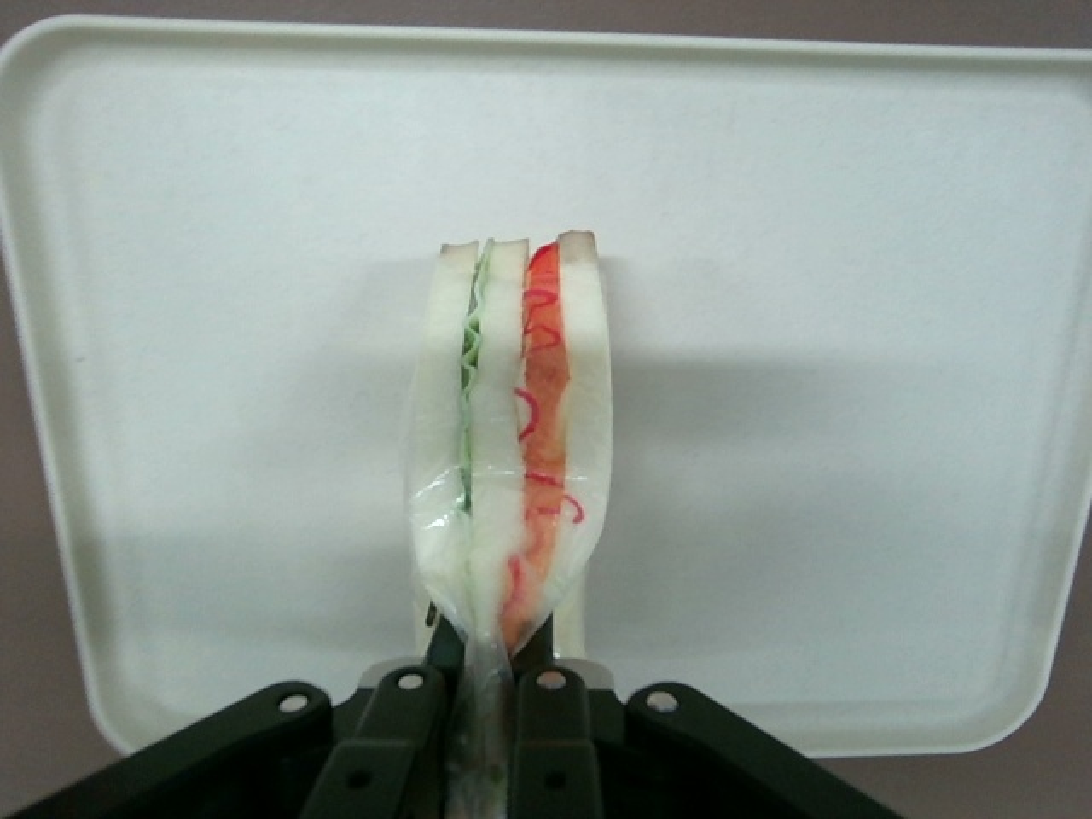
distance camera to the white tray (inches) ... 9.3
